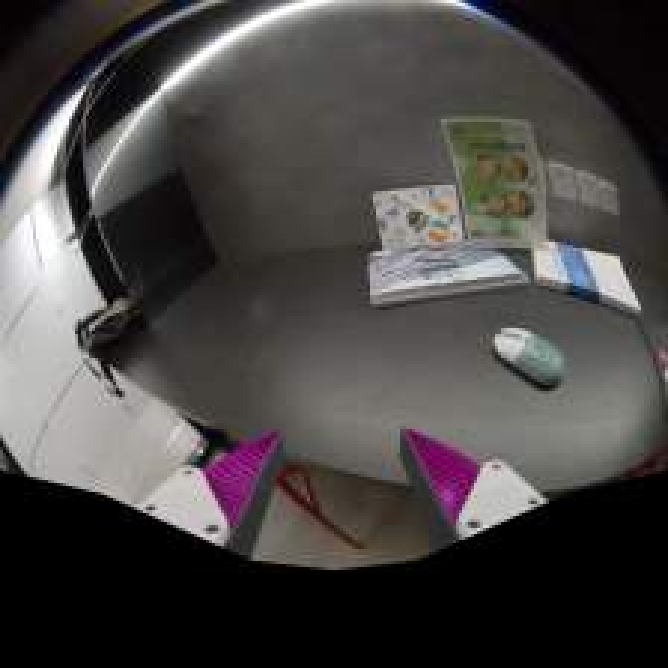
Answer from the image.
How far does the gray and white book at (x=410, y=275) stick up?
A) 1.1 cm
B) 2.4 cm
B)
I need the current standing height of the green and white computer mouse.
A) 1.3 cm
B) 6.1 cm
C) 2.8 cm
C)
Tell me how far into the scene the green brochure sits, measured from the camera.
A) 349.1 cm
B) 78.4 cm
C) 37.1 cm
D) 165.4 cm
C)
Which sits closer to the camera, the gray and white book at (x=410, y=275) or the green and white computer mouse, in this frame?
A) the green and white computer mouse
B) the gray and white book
A)
